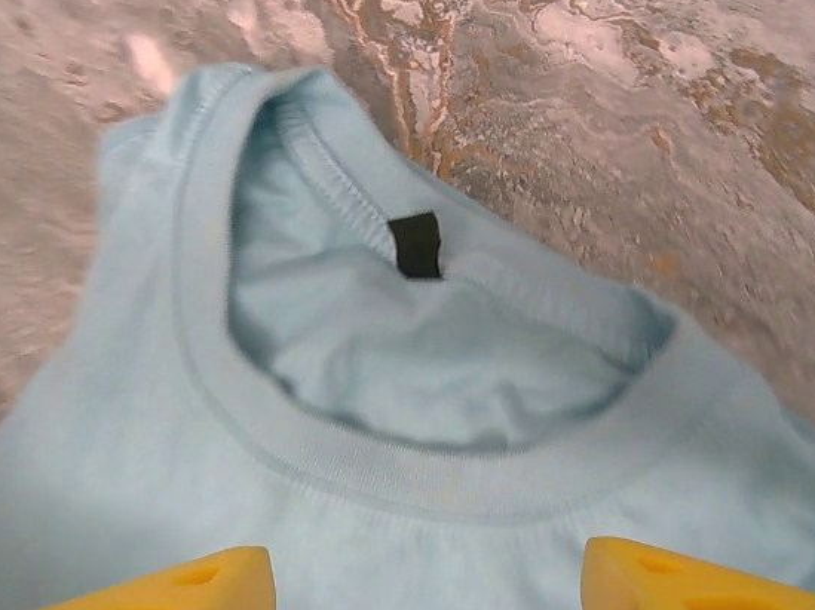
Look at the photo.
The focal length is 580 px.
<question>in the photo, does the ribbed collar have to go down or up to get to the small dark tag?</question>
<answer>up</answer>
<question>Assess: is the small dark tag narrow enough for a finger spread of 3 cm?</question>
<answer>yep</answer>
